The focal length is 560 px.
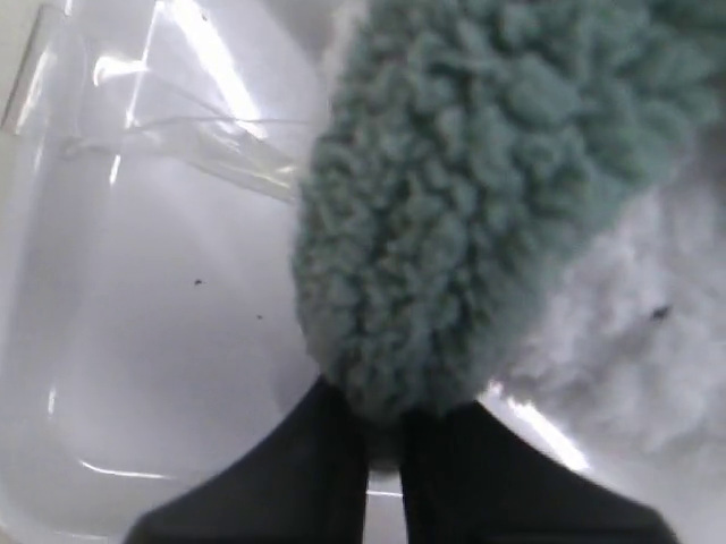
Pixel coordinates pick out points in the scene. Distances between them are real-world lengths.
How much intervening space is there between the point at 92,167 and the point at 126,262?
0.084 ft

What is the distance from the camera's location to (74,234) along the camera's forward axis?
0.467 ft

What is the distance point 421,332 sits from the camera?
0.085 meters

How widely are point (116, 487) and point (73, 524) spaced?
0.012m

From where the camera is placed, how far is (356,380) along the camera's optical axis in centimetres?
9.1

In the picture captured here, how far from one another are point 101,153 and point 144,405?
0.066 meters

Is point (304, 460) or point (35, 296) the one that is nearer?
point (304, 460)

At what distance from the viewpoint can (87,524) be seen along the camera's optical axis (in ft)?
0.460

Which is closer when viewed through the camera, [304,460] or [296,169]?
[304,460]

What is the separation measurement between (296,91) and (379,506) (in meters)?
0.117

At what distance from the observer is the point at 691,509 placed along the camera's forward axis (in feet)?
0.565

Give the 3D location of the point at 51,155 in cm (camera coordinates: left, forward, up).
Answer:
(7.8, 14.2, 2.4)

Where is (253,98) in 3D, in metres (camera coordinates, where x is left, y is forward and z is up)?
(0.029, 0.151, 0.041)

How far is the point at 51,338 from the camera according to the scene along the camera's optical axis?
5.52 inches

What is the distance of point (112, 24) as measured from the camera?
145mm

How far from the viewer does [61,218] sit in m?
0.142
